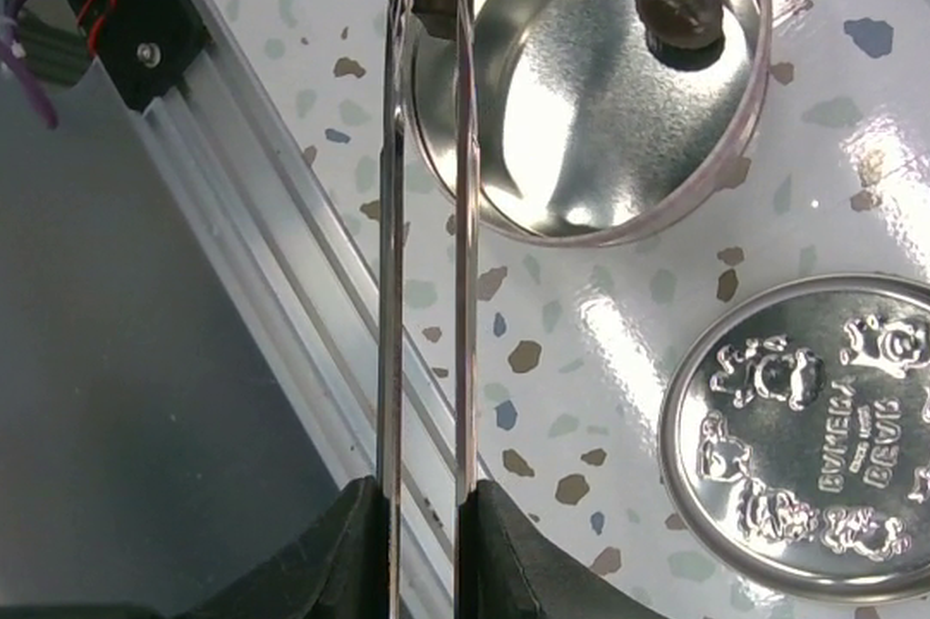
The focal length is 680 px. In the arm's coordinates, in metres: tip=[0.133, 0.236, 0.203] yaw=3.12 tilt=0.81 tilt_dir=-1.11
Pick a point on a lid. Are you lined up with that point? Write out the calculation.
Lid: pixel (815, 425)
Where the gripper would land if it went straight down: (611, 381)
Gap right in the picture ~ 0.086 m
Gap up in the picture ~ -0.013 m
Picture right, in the arm's axes = (cos(yaw), sin(yaw)) = (cos(3.12), sin(3.12)) = (-1.000, 0.022)
Picture up, in the arm's axes = (-sin(yaw), cos(yaw)) = (-0.022, -1.000)
Move = gap right * picture right + gap up * picture up = 0.086 * (-1.000, 0.022) + (-0.013) * (-0.022, -1.000) = (-0.086, 0.015) m
New position = tip + move = (0.133, 0.236) + (-0.086, 0.015) = (0.047, 0.251) m
Length of the move = sqrt((-0.086)**2 + 0.015**2) = 0.087 m
Lined up (within 0.02 m)? 0.087 >= 0.02, so no
